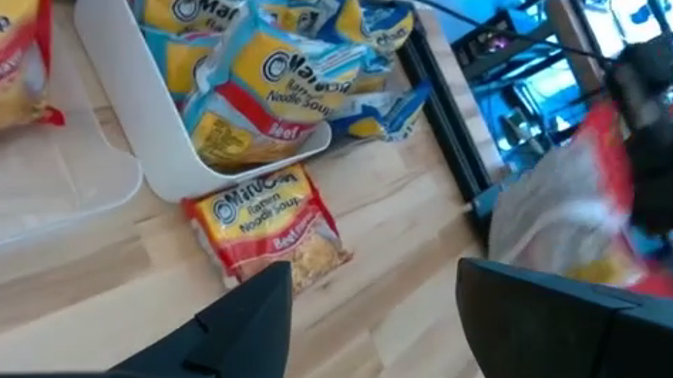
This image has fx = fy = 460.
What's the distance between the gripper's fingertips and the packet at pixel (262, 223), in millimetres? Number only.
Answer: 281
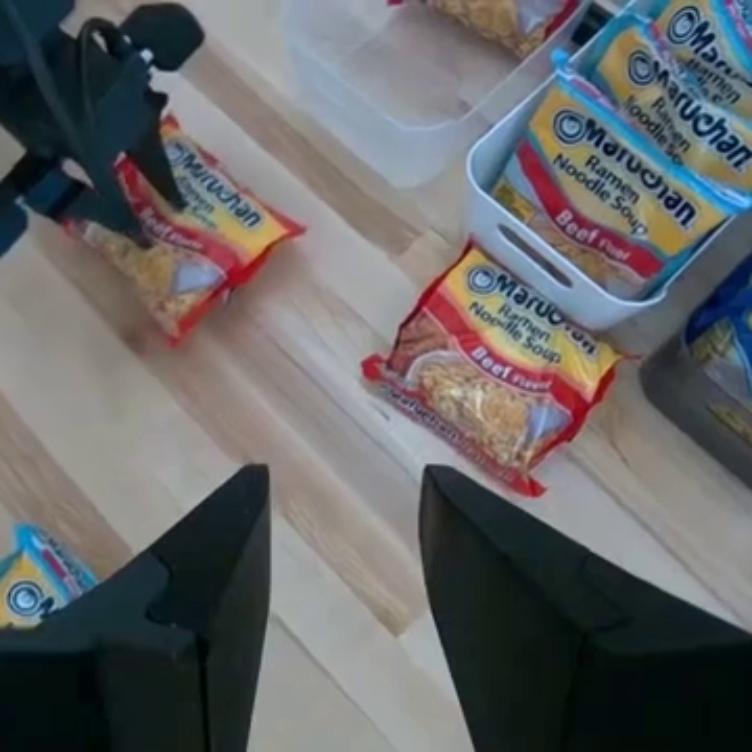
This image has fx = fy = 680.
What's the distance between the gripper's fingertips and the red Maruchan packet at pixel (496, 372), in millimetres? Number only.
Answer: 332
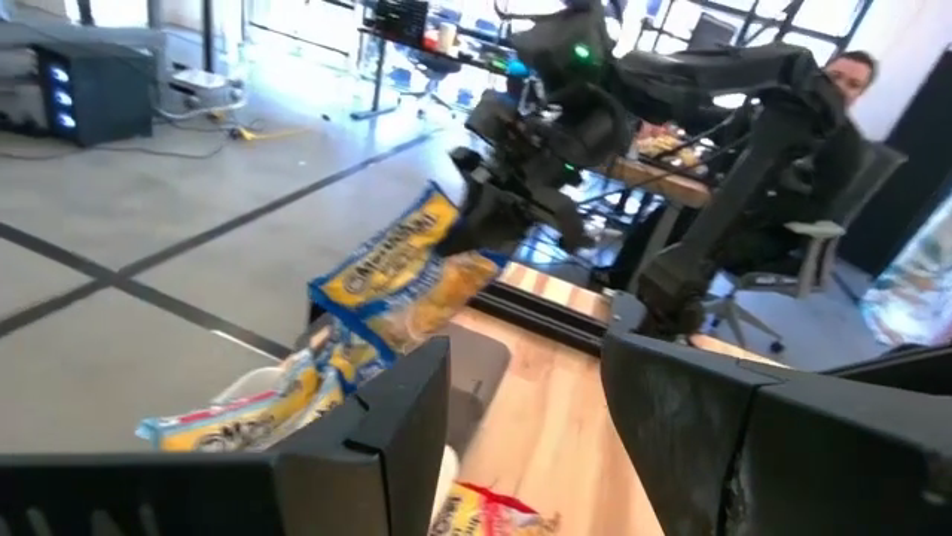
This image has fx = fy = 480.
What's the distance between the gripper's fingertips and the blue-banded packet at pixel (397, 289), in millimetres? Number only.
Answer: 322
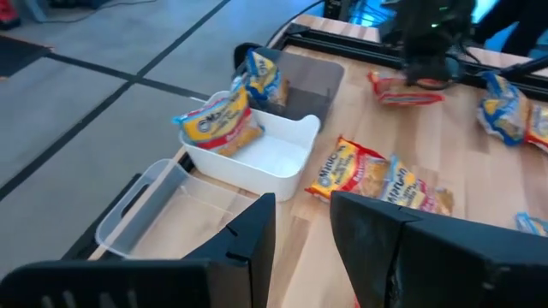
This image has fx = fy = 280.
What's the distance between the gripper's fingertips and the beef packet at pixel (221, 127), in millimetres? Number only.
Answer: 360
